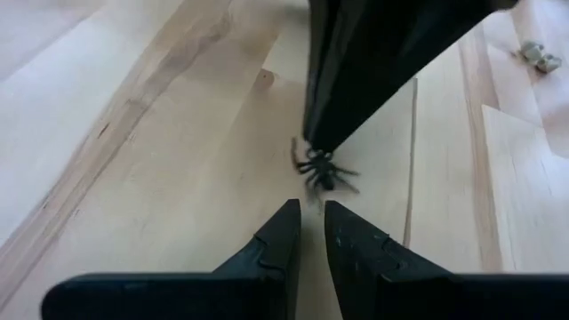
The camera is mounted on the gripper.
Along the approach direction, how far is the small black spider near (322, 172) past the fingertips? Roughly 0.7 in.
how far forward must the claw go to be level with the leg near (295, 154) Roughly 1.0 in.
